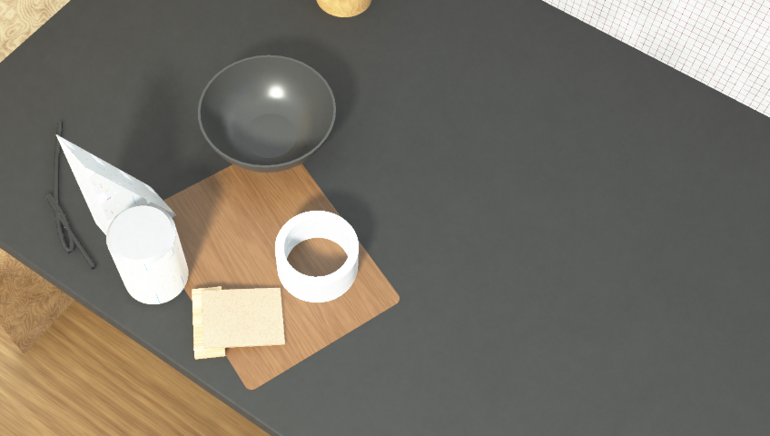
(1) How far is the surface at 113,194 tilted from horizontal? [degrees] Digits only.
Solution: 90
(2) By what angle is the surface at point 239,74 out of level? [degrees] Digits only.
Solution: 69
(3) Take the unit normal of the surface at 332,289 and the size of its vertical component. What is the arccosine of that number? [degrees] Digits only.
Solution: 90
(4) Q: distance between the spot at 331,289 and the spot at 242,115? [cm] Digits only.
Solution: 28
